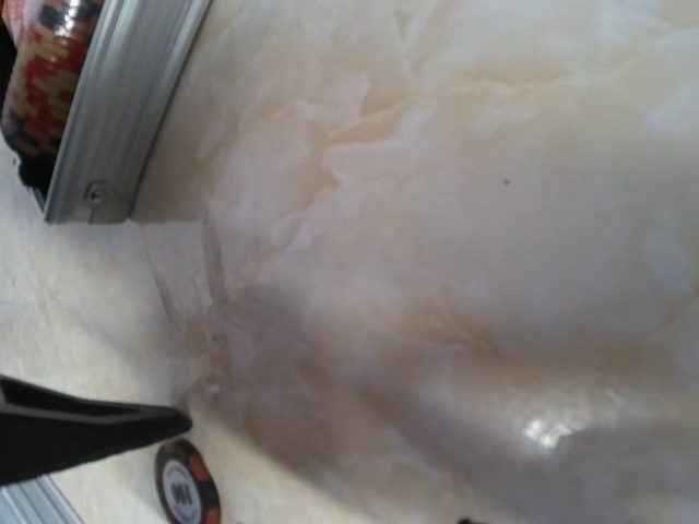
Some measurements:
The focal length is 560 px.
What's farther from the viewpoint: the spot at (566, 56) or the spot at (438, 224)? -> spot at (438, 224)
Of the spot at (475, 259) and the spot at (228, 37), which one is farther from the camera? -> spot at (228, 37)
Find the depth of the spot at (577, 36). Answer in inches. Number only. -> 3.7
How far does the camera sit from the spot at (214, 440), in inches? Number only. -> 7.0
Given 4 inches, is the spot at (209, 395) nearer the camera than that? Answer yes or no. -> No.
